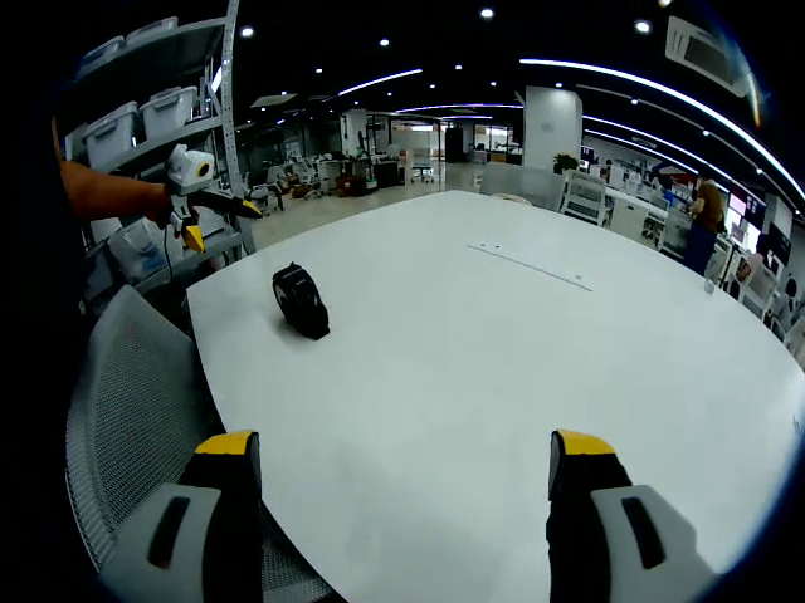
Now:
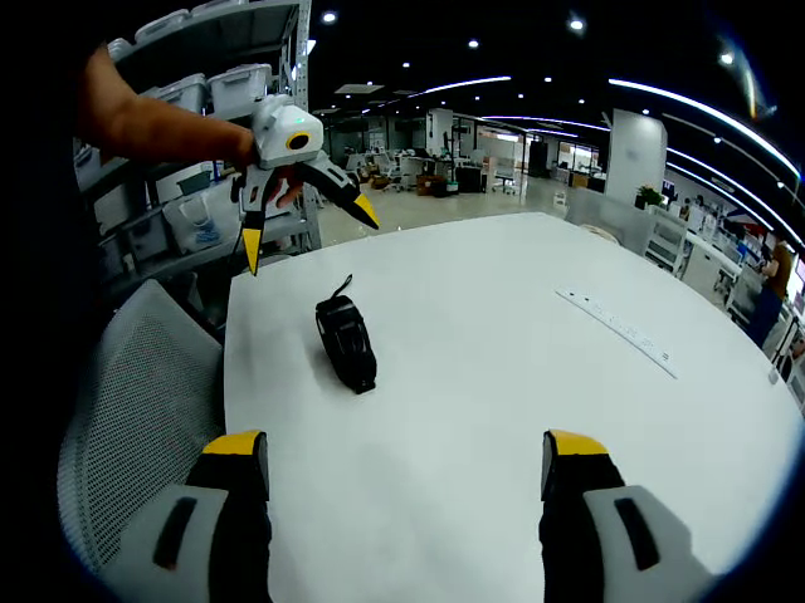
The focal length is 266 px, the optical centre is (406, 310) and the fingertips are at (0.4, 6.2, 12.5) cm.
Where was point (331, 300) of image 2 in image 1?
[285, 269]
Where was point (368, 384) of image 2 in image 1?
[322, 330]
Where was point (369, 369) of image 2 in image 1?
[322, 319]
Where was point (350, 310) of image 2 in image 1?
[301, 272]
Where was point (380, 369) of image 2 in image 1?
[330, 321]
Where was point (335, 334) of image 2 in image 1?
[291, 291]
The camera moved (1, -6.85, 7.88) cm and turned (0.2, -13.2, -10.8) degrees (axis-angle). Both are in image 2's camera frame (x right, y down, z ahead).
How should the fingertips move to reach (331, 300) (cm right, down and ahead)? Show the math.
Same point in image 1: (285, 269)
Lens distortion: too large to triangulate
Depth by eye ~ 29.7 cm
Right of the camera ~ -8.6 cm
Down from the camera ~ -1.1 cm
Offset = (right, down, depth) - fingertips = (-8.6, -1.1, 29.7) - (0.4, 6.2, 12.5) = (-9.0, -7.3, 17.2) cm
Between the fingers? no
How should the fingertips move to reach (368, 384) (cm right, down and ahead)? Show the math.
Same point in image 1: (322, 330)
Lens distortion: small
Without the rotation = (322, 330) rotated by (-0.2, 13.2, 10.8) degrees = (383, 320)
Shift in y = 320 - 384 = -64 px
Pixels from centre = 320 - 310 = 10 px
Depth = (focal length * move down - pixels from centre * move ahead) / shift = (266 * (-6.85) - 10 * 7.88) / (-64) = (-1822.1 - 78.8) / (-64) = -1900.9 / (-64) = 29.7 cm
Right of the camera ~ -4.4 cm
Down from the camera ~ 8.6 cm
Offset = (right, down, depth) - fingertips = (-4.4, 8.6, 29.7) - (0.4, 6.2, 12.5) = (-4.8, 2.4, 17.2) cm
Between the fingers? no
